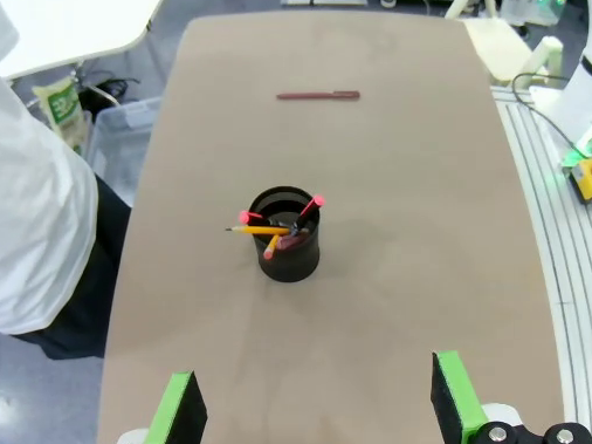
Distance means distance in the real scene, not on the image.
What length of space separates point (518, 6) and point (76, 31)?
2628mm

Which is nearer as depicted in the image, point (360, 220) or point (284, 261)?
point (284, 261)

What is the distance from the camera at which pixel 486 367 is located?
1.561 feet

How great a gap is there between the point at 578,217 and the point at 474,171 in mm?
313

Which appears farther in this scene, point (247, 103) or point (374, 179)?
point (247, 103)

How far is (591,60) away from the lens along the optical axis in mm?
640

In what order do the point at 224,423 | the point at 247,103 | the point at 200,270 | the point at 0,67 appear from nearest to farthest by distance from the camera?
the point at 224,423
the point at 200,270
the point at 247,103
the point at 0,67

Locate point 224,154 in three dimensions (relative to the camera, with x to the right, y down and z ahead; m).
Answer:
(-0.113, -0.108, 0.660)

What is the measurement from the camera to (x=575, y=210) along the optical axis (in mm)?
733

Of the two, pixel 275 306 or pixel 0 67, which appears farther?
pixel 0 67

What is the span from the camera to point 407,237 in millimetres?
572

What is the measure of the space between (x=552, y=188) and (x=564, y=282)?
20.9 cm

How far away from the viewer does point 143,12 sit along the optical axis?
0.90 meters

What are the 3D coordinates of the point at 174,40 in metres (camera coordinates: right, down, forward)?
(-0.723, -1.089, 2.321)

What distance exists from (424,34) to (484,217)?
0.44 metres

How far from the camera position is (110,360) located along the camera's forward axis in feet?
1.66

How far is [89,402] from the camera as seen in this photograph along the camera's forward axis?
1336 mm

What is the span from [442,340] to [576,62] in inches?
101.85

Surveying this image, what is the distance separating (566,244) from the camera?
0.70 meters

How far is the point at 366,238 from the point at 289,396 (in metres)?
0.23

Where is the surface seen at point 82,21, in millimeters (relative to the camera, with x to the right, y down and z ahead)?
(-549, -523, 919)

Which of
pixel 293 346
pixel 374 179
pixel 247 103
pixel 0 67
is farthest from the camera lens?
pixel 0 67

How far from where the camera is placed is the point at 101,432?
1.504ft
